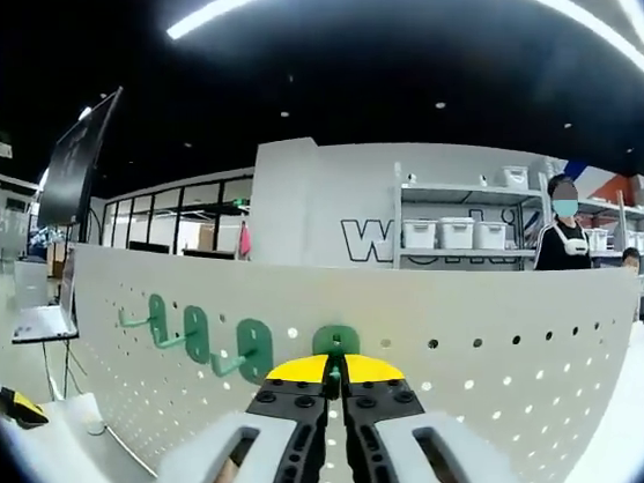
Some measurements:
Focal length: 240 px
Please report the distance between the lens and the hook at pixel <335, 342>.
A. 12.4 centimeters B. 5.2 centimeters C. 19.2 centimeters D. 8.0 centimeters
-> A
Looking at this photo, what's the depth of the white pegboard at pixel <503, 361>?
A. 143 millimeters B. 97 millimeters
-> B
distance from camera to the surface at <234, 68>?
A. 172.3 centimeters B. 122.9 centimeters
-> A
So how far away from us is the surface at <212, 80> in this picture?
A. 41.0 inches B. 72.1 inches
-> B
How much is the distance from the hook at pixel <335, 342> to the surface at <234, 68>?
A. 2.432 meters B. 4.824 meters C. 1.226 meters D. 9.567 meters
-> A
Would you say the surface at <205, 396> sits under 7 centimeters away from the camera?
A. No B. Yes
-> A
